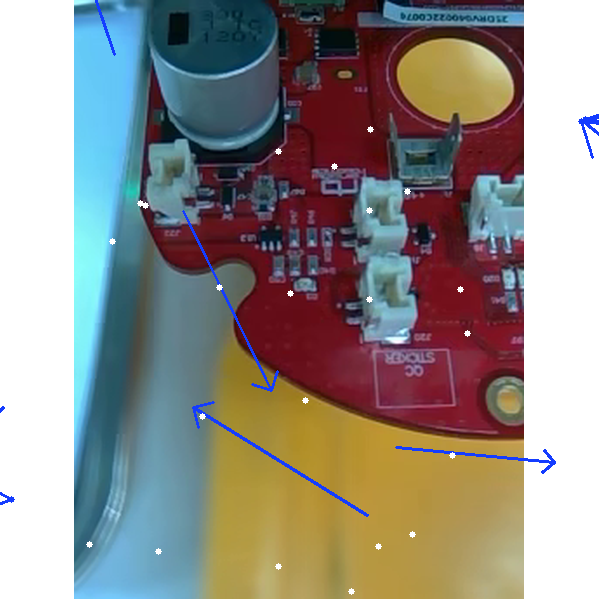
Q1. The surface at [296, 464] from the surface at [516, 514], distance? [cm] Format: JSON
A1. {"result_cm": 6.8}

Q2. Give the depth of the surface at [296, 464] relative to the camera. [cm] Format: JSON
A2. {"result_cm": 21.7}

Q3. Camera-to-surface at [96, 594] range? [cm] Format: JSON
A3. {"result_cm": 21.8}

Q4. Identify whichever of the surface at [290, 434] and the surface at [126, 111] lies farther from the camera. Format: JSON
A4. {"result": "surface at [126, 111]"}

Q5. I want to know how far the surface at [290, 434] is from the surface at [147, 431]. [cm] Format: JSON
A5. {"result_cm": 4.9}

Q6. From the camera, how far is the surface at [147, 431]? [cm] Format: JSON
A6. {"result_cm": 23.1}

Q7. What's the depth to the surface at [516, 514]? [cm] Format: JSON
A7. {"result_cm": 20.2}

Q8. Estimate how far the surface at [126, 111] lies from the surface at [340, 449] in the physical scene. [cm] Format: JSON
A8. {"result_cm": 15.7}

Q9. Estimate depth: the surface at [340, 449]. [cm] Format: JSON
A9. {"result_cm": 21.6}

